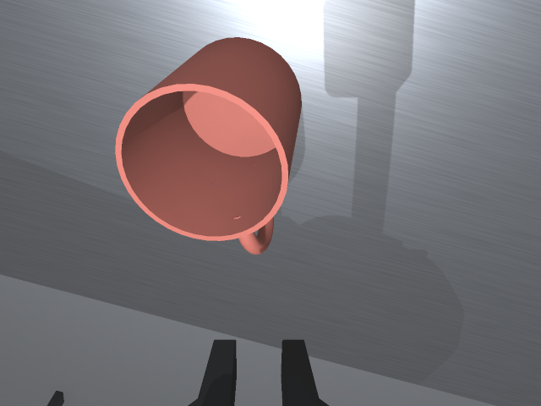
Query: Is pixel (487, 65) located more distant from the camera compared to the mug @ (215, 144)?
A: No
B: Yes
Result: A
Query: Is pixel (133, 50) in excess of 10cm from the lens?
A: Yes
B: No
Result: A
Query: How long would a straight line from pixel (487, 65) to the mug @ (215, 144) be?
A: 69.1cm
B: 18.2cm
C: 9.4cm
D: 35.5cm
Result: B
Query: I'd like the distance from the camera to pixel (60, 19).
A: 42.3cm
B: 25.7cm
C: 69.7cm
D: 15.6cm
Result: B
Query: Tell me how far into the scene pixel (9, 32) sits, measured from the camera.
A: 26.6cm
B: 109.6cm
C: 68.4cm
D: 42.6cm
Result: A
Query: I need to know if pixel (285, 329) is closer than 20cm to the camera.
A: No
B: Yes
Result: A
Query: what is distance of pixel (187, 100) to the camera
A: 12.8cm
B: 2.8cm
C: 6.0cm
D: 27.1cm
Result: D
Query: What's the as-the-crow-flies distance from pixel (285, 329) to pixel (187, 100)?
A: 5.3cm
B: 2.5cm
C: 24.3cm
D: 11.3cm
Result: C
